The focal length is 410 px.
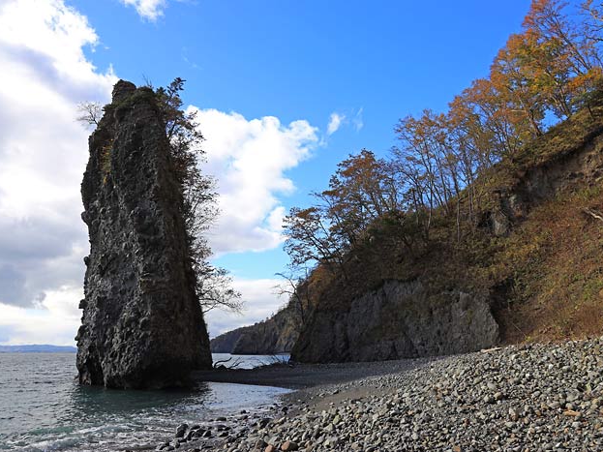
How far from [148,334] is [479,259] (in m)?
22.4

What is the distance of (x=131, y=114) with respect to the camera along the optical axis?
28606 mm

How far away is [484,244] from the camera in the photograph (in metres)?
30.4

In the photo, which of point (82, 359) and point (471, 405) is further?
point (82, 359)

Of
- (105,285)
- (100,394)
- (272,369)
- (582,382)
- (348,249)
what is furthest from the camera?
(348,249)

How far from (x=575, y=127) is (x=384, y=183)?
51.8 ft

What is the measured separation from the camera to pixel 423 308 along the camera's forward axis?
28.6 m

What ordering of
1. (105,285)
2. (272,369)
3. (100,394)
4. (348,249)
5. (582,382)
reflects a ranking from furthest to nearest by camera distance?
(348,249) → (272,369) → (105,285) → (100,394) → (582,382)

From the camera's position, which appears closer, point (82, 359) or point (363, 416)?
point (363, 416)

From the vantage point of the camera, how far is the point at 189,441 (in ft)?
34.5

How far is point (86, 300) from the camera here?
1079 inches

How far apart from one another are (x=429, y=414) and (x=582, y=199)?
2491 centimetres

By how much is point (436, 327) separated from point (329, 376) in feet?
30.0

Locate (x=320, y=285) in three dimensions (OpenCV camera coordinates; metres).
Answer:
(1.88, 5.74, 39.68)

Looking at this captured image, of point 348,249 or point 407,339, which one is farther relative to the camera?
point 348,249

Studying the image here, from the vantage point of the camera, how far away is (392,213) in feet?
108

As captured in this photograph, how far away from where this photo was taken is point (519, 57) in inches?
1252

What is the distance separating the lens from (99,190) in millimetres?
30414

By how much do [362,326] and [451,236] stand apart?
33.9ft

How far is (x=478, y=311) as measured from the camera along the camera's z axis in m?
25.2

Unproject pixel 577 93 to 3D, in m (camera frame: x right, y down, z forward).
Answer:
(21.18, -10.18, 31.25)

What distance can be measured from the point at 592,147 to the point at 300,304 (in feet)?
88.9

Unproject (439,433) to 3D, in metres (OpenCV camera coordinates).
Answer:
(2.33, 3.49, 6.87)
